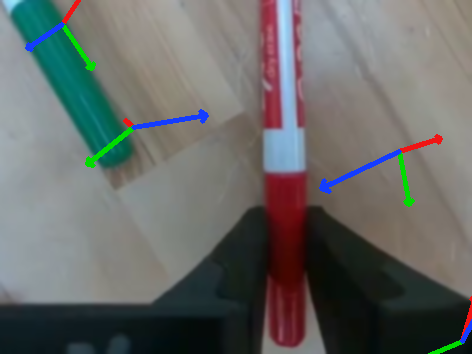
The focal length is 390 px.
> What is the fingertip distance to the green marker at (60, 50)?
7.3 centimetres
